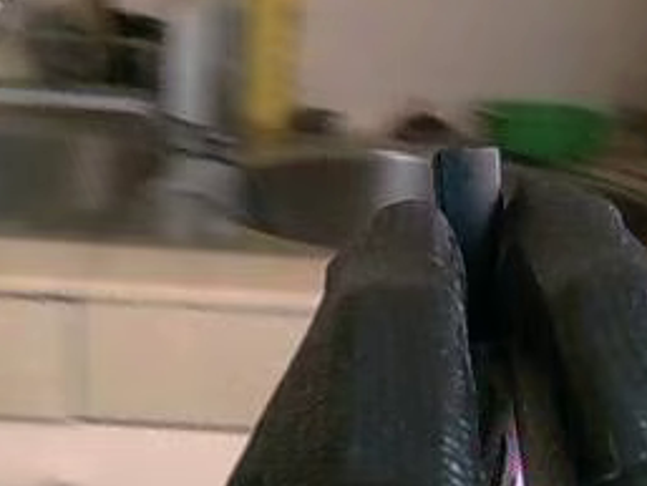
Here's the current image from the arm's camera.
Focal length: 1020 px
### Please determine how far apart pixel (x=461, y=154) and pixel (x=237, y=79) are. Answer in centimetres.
96.4 centimetres.

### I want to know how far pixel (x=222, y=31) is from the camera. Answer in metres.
1.014 metres.

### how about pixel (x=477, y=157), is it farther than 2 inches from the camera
Yes.

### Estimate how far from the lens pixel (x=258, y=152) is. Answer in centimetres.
98.3 centimetres.

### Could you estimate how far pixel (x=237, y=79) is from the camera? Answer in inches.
41.1 inches.

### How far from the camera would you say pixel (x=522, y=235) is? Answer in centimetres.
8.6 centimetres.

